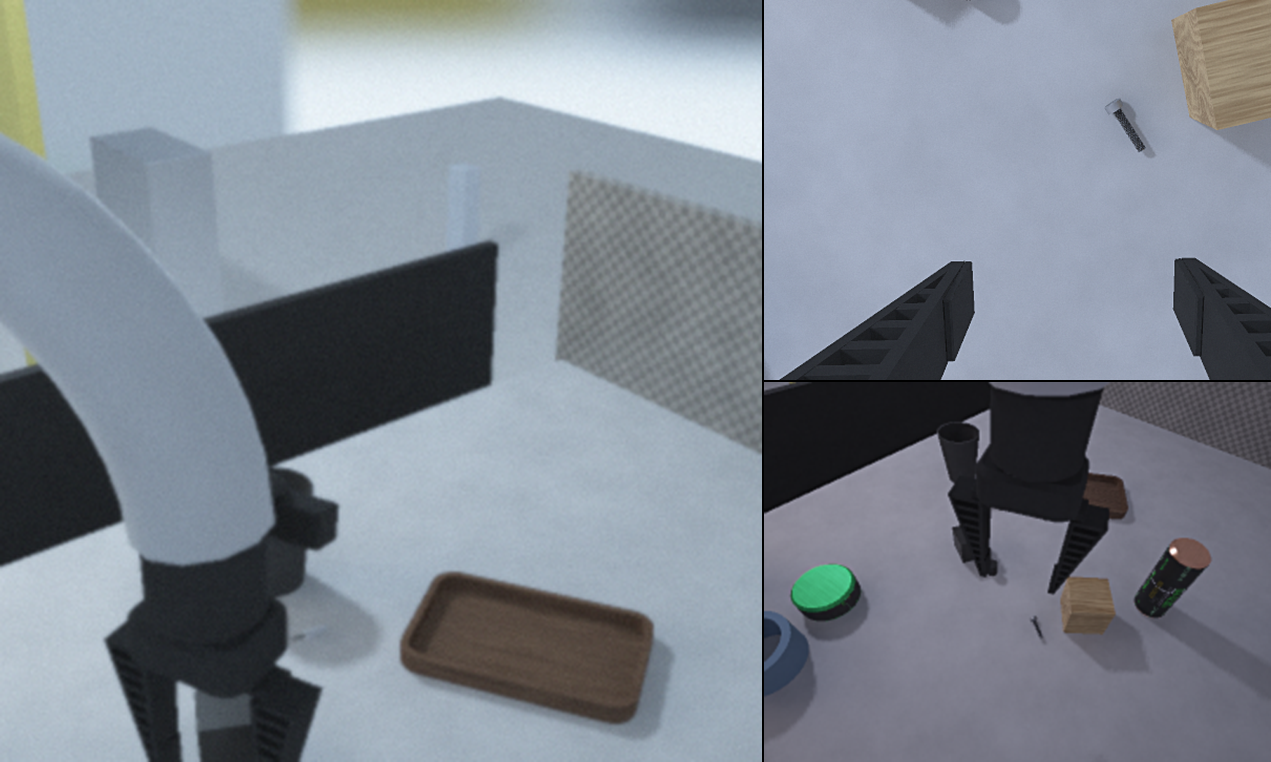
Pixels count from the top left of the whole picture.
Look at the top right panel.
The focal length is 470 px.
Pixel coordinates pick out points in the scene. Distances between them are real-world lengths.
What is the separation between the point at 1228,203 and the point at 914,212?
20.7cm

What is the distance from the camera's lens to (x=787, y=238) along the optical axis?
0.338 m

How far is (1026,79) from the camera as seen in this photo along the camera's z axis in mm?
290

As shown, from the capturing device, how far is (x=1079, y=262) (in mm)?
317

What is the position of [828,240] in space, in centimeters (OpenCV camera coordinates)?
(-12.2, 3.2, 33.5)

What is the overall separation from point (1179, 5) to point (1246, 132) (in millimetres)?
90

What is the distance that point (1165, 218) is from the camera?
0.989 ft

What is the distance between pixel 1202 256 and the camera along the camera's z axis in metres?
0.305

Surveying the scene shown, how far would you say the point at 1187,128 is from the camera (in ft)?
0.934

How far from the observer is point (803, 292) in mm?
347

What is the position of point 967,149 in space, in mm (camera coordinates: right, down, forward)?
(-30, -26, 307)

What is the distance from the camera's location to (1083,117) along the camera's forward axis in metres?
0.291
